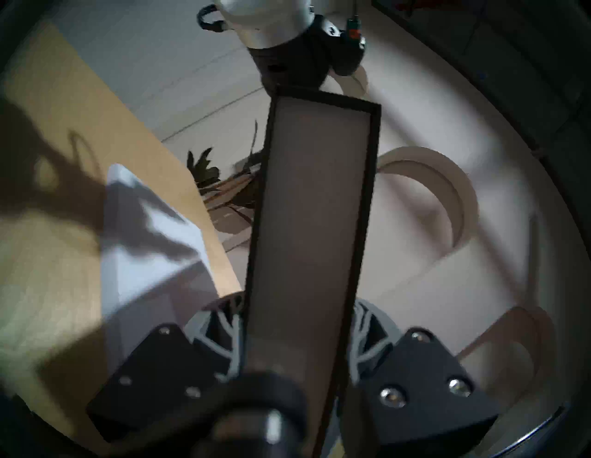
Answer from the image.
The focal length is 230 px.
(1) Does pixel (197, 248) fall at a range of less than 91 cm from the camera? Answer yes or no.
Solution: Yes.
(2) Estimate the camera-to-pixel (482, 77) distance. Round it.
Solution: It's roughly 156 cm from the lens.
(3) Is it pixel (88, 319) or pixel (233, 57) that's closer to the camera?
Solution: Pixel (88, 319) is nearer the lens.
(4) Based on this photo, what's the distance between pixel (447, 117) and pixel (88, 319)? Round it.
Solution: I'd say 216 cm.
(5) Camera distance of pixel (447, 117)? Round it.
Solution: 154 cm or so.
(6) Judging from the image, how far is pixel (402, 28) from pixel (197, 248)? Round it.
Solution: They're about 292 cm apart.
